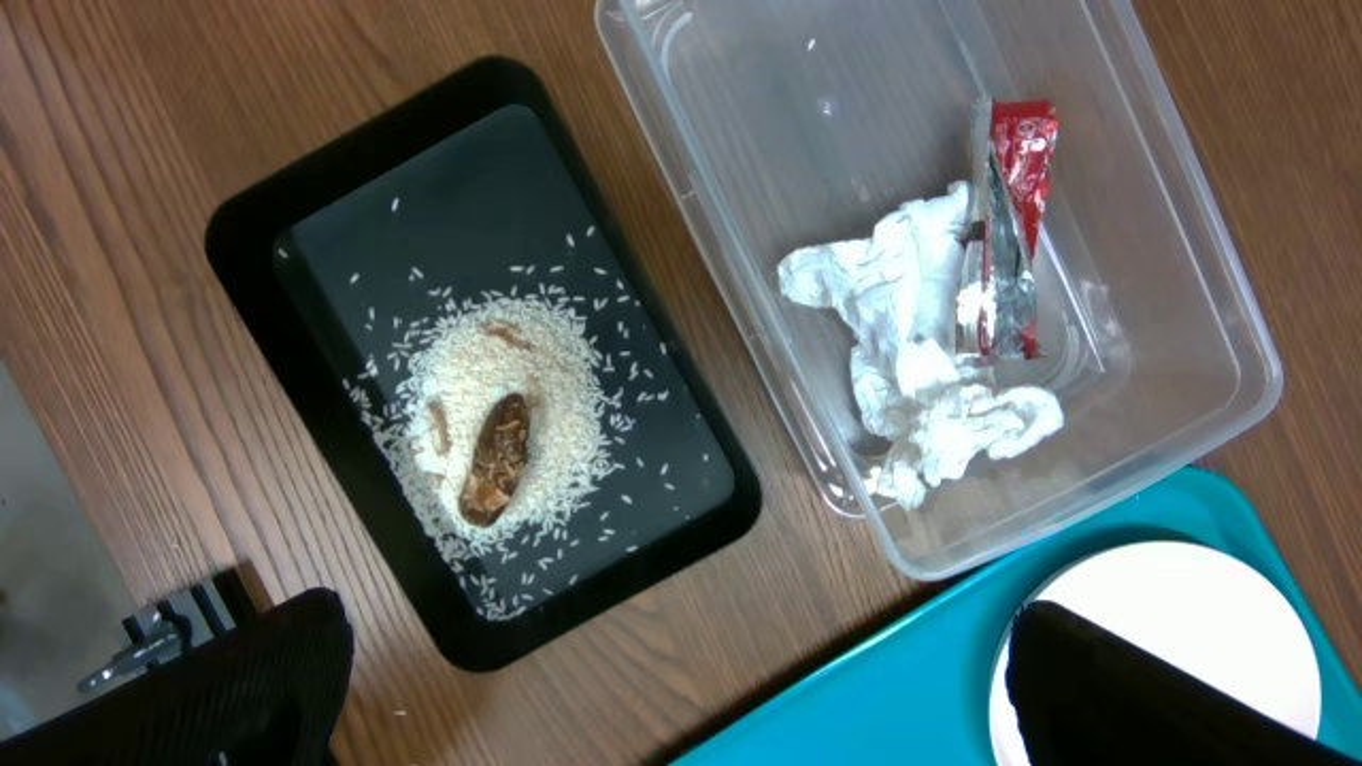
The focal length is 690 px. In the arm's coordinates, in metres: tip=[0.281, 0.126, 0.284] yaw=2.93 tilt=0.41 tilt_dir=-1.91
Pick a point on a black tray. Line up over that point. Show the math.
Black tray: at (464, 156)
Spot straight below the gripper: (651, 419)
Offset right in the picture ~ -0.102 m
Offset up in the picture ~ 0.141 m
Picture right, in the arm's axes = (cos(yaw), sin(yaw)) = (cos(2.93), sin(2.93)) = (-0.978, 0.210)
Picture up, in the arm's axes = (-sin(yaw), cos(yaw)) = (-0.210, -0.978)
Move = offset right * picture right + offset up * picture up = -0.102 * (-0.978, 0.210) + 0.141 * (-0.210, -0.978) = (0.070, -0.159) m
Target = tip + move = (0.281, 0.126) + (0.070, -0.159) = (0.351, -0.033) m
Distance to move = sqrt(0.070**2 + (-0.159)**2) = 0.174 m
Lined up already (within 0.02 m)? 0.174 >= 0.02, so no
